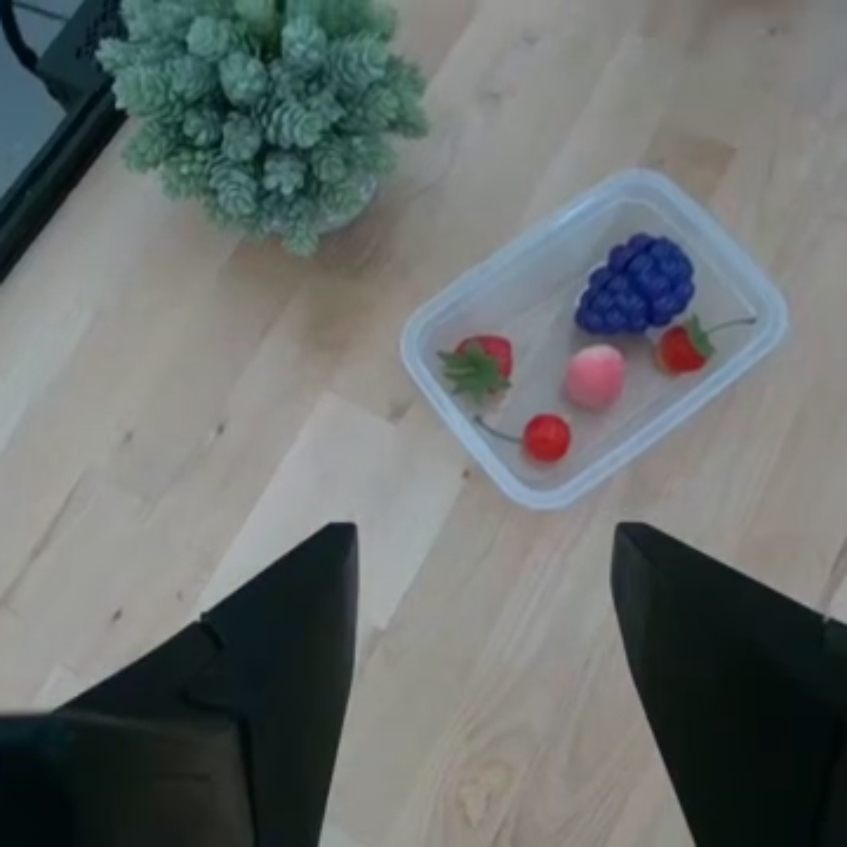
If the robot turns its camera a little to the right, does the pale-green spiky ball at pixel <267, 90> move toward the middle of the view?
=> no
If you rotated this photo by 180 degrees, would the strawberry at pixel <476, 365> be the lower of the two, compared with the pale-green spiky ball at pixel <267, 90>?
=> no
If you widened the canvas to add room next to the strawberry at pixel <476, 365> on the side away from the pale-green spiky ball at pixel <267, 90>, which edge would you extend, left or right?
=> right
